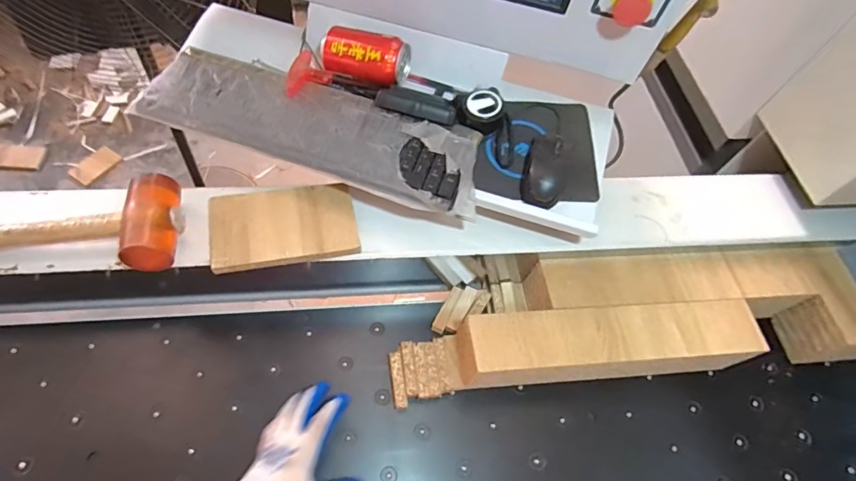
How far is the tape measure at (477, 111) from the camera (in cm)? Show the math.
Endpoints: (456, 112), (504, 112)
Actual size ≈ 6.5 cm
Apparent size = 504 - 456 = 48 px
Focal length ≈ 460 px
Distance = focal length * actual size / apparent size = 460 * 6.5 / 48 = 62.3 cm
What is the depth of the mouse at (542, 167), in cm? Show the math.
Endpoints: (554, 135), (537, 207)
Actual size ≈ 9.7 cm
Apparent size = sqrt((554 - 537)^2 + (207 - 135)^2) = 74 px
Distance = focal length * actual size / apparent size = 460 * 9.7 / 74 = 60.3 cm
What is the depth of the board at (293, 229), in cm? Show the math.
Endpoints: (209, 237), (355, 216)
Actual size ≈ 19.0 cm
Apparent size = sqrt((355 - 209)^2 + (237 - 216)^2) = 148 px
Distance = focal length * actual size / apparent size = 460 * 19.0 / 148 = 59.1 cm
